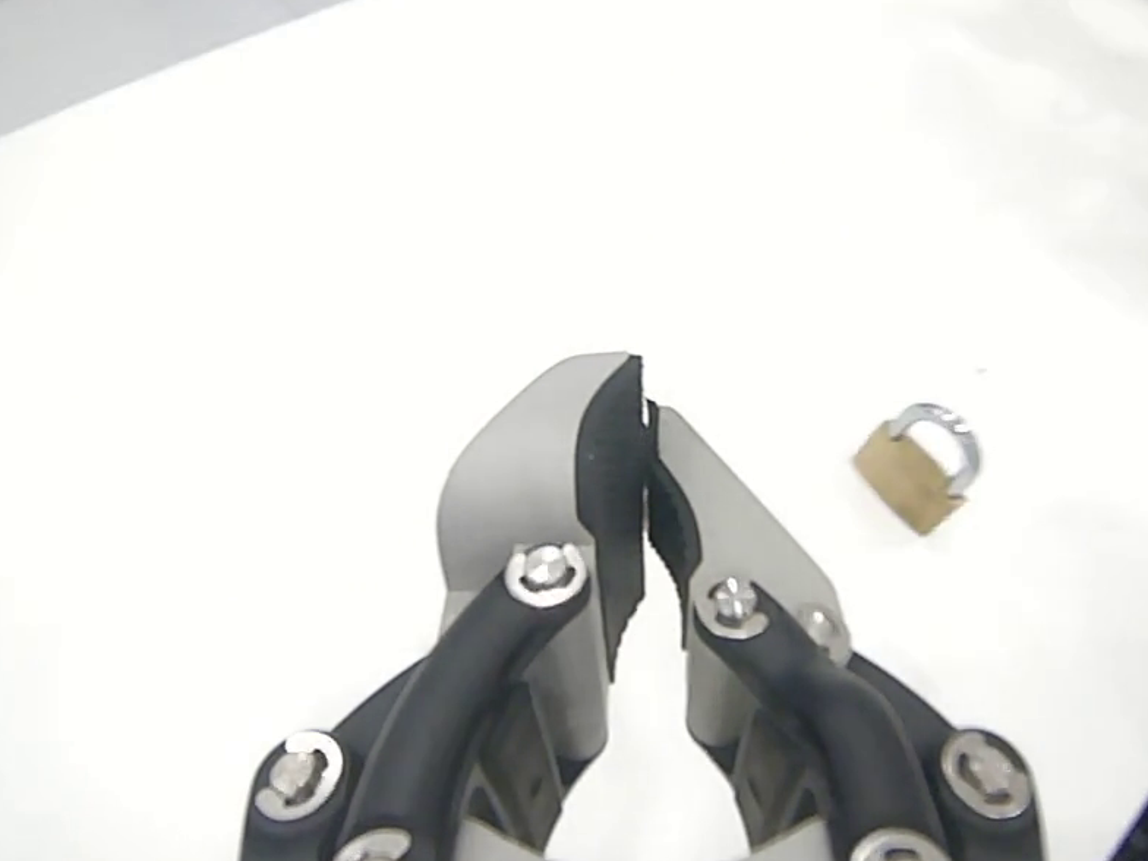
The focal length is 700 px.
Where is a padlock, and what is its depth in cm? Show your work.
Location: (896, 463)
Opposite edges: (889, 420), (963, 503)
Apparent size = sqrt((963 - 889)^2 + (503 - 420)^2) = 111 px
Physical size: about 4.2 cm
Depth = focal length * physical size / apparent size = 700 * 4.2 / 111 = 26.5 cm
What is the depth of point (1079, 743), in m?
0.256
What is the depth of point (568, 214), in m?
0.362
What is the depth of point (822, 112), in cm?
42.5
